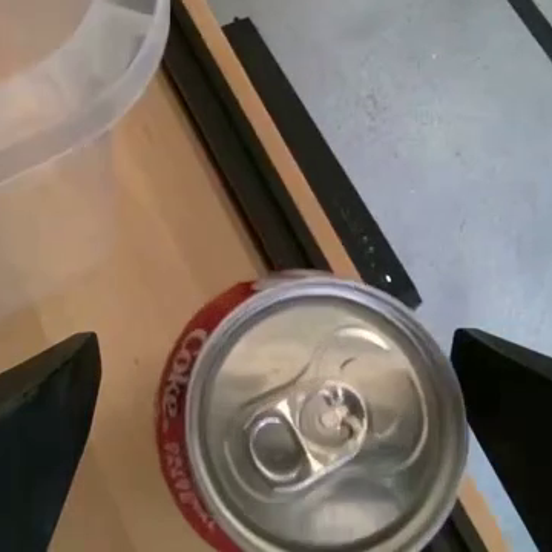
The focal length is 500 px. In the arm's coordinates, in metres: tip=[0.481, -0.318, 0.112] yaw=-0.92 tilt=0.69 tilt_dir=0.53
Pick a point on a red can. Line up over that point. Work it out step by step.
Red can: at (312, 413)
Spot straight below the gripper: (277, 361)
Offset right in the picture ≈ 0.004 m
Offset up in the picture ≈ -0.012 m
Picture right, in the arm's axes = (cos(yaw), sin(yaw)) = (cos(-0.92), sin(-0.92)) = (0.606, -0.796)
Picture up, in the arm's axes = (-sin(yaw), cos(yaw)) = (0.796, 0.606)
Move = offset right · picture right + offset up · picture up = 0.004 · (0.606, -0.796) + (-0.012) · (0.796, 0.606) = (-0.007, -0.010) m
Target = tip + move = (0.481, -0.318) + (-0.007, -0.010) = (0.474, -0.328) m
Distance to move = √((-0.007)² + (-0.010)²) = 0.012 m
Lined up already (within 0.02 m)? 0.012 < 0.02, so yes
